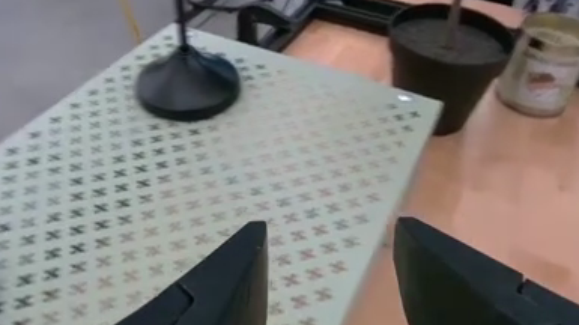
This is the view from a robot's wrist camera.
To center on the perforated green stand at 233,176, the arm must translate left.
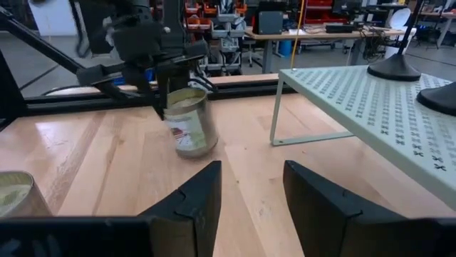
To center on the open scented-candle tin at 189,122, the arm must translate left.
